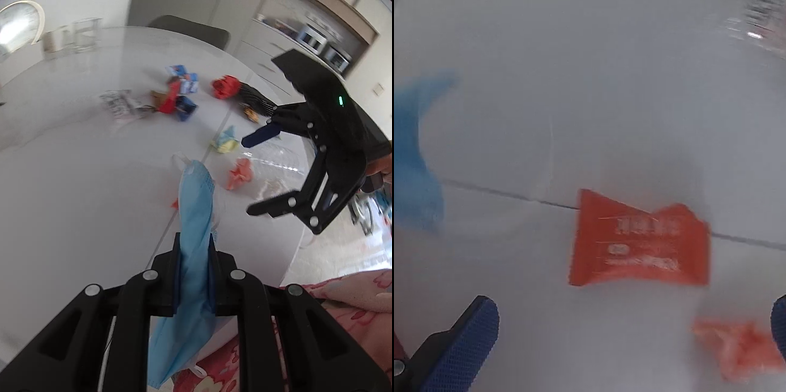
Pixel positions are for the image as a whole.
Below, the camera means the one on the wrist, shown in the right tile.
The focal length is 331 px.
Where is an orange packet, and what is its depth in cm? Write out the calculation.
Pixel: (640, 247)
Edges: (574, 237), (709, 254)
Span in the image = √((709 − 574)² + (254 − 237)²) = 136 px
Real span ≈ 8.2 cm
Distance from the camera = focal length × real span ÷ span in the image = 331 × 8.2 ÷ 136 = 20.0 cm
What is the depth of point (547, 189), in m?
0.221
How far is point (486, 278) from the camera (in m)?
0.209
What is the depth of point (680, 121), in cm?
22.2
